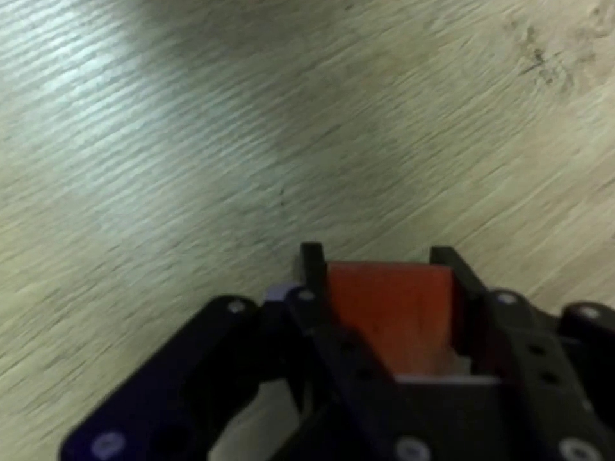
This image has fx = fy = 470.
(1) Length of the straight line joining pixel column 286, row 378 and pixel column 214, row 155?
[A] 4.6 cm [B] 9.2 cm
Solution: B
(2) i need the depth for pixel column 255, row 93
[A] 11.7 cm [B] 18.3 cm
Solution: B
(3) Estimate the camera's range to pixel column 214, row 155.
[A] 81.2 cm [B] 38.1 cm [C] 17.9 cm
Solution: C
